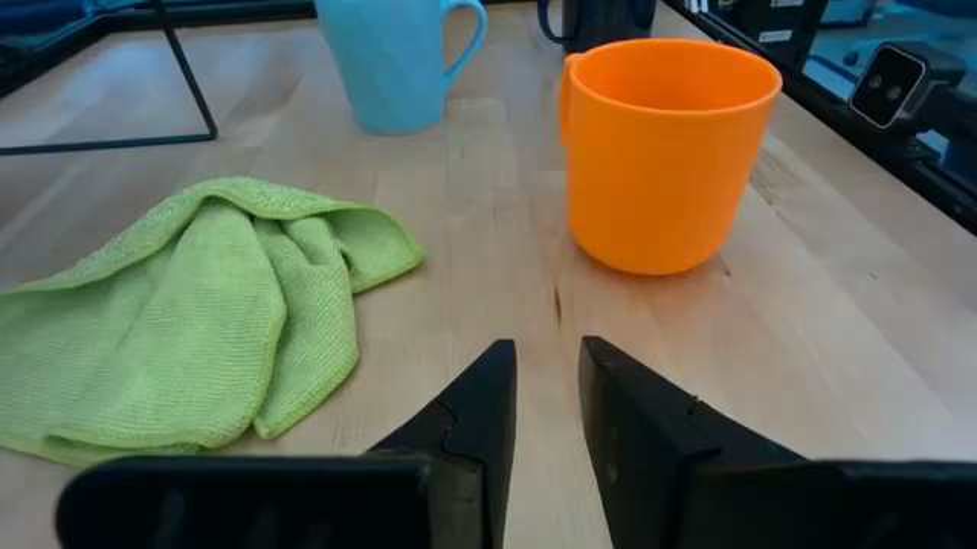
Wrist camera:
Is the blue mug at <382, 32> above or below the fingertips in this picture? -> In the picture, the blue mug at <382, 32> is above the fingertips.
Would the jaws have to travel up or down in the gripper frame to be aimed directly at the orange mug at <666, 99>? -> In the gripper's own frame, pointing straight at the orange mug at <666, 99> requires the gripper to move up.
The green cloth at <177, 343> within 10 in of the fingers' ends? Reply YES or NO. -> YES.
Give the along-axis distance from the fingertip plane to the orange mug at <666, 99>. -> It's 16.7 cm.
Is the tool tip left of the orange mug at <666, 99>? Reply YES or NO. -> YES.
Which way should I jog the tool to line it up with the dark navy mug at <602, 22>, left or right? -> For the dark navy mug at <602, 22>, it's right.
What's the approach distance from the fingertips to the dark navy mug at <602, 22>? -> 41.7 cm ahead.
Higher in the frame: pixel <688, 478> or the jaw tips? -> In the frame, the jaw tips appear higher than pixel <688, 478>.
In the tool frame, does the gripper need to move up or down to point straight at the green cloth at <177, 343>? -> For pointing at the green cloth at <177, 343>, the required vertical shift in the end effector's frame is down.
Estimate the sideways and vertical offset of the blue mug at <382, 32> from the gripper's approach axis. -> The in-plane displacement from the gripper axis to the blue mug at <382, 32> amounts to 8.4 cm to the left and 9.8 cm up.
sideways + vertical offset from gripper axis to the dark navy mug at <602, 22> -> It's 9.0 cm to the right and 12.5 cm up in the gripper's frame.
